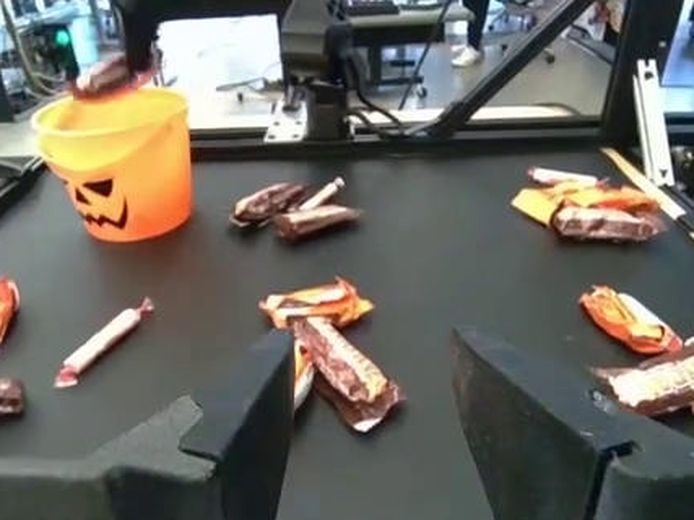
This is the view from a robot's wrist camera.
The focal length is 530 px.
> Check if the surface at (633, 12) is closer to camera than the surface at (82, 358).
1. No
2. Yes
1
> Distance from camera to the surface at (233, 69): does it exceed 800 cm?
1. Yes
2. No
2
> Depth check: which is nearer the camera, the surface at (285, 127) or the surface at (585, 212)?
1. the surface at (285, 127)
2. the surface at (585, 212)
2
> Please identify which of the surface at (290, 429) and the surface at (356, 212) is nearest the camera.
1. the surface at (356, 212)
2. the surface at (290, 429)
2
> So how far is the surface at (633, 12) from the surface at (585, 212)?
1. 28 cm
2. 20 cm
1
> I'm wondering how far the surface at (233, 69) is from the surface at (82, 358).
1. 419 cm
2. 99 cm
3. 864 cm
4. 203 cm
1
